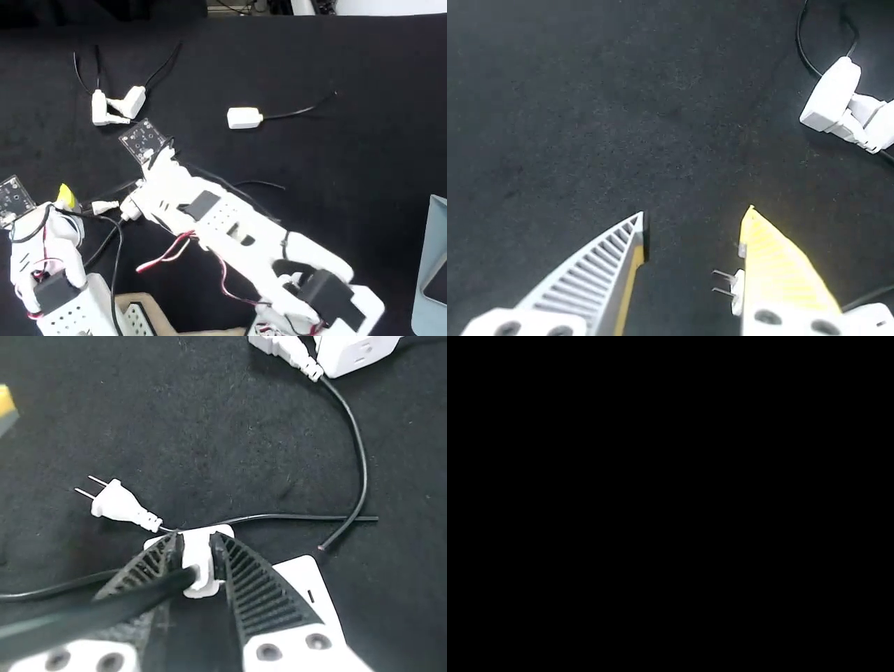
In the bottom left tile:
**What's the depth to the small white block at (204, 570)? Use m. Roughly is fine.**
0.12m

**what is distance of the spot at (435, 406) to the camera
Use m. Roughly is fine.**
0.20m

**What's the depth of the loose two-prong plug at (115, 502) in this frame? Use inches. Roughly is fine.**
7in

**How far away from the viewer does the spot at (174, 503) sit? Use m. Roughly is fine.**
0.20m

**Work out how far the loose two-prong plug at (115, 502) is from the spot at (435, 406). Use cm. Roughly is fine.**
20cm

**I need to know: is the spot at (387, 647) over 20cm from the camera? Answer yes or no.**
no

